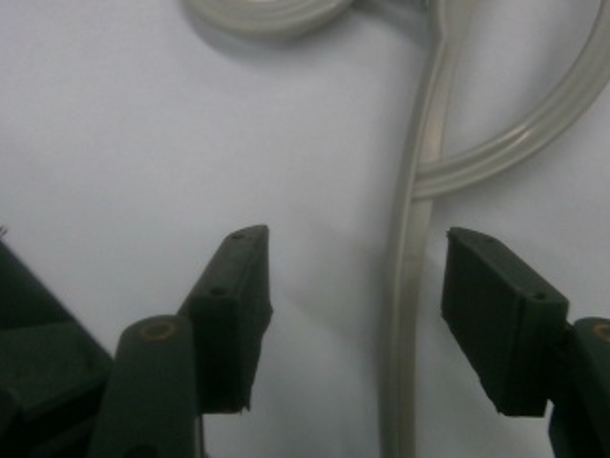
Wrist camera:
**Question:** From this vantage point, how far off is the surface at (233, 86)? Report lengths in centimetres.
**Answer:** 13.2 centimetres

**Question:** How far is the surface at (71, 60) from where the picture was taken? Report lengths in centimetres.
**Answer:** 13.8 centimetres

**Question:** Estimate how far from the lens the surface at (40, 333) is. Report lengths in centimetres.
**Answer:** 18.9 centimetres

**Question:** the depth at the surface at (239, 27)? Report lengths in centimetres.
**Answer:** 13.1 centimetres

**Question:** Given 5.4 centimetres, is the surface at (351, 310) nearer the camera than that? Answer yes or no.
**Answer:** no

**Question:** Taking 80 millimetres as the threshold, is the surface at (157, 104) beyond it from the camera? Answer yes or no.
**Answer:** yes

